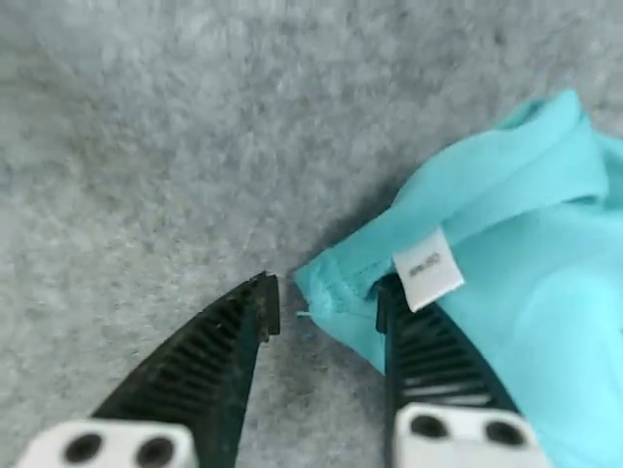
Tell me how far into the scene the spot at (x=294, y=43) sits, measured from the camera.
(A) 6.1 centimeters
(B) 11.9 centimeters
B
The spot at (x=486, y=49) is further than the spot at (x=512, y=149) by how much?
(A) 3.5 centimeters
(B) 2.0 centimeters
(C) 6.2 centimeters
B
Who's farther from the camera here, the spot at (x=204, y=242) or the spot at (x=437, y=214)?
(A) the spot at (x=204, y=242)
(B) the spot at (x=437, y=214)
A
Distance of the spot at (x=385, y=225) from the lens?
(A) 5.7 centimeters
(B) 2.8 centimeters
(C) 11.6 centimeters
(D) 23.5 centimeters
C
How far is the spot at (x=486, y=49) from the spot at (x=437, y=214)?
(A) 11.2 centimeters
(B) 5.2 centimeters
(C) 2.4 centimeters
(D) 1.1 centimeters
B
